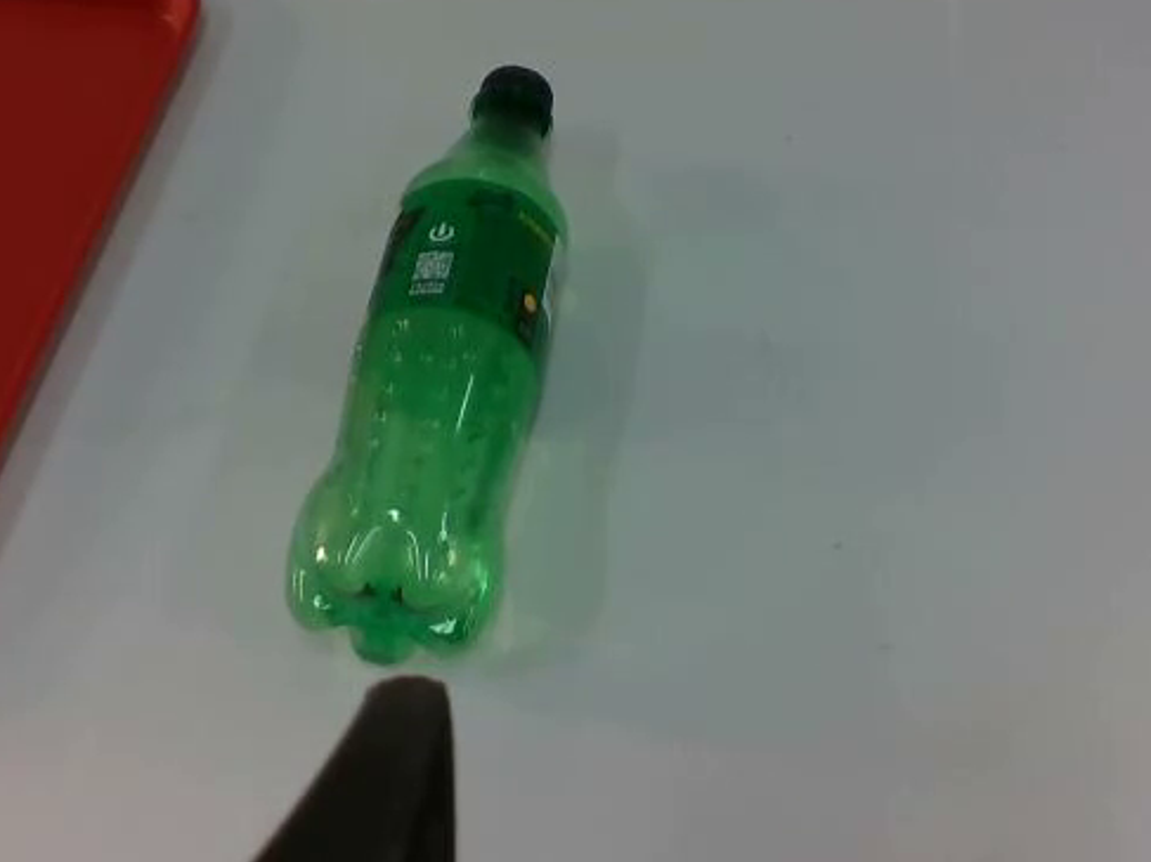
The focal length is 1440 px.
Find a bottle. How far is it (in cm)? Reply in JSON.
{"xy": [393, 560], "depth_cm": 40.9}
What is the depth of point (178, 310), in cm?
53.4
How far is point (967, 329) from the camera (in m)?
0.521
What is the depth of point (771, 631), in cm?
44.2
